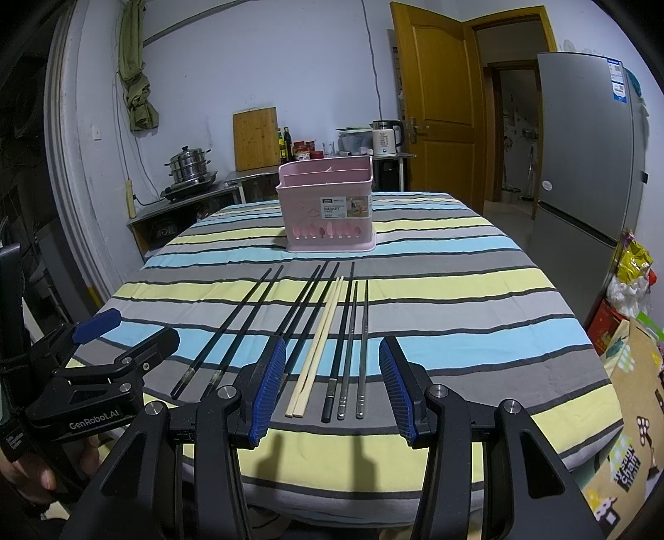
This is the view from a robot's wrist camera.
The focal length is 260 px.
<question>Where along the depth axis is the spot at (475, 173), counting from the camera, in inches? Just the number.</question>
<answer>69.3</answer>
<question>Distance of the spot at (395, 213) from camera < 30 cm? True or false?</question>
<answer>False</answer>
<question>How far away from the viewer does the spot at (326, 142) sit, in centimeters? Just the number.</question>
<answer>170.2</answer>
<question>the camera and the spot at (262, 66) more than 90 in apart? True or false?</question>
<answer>False</answer>
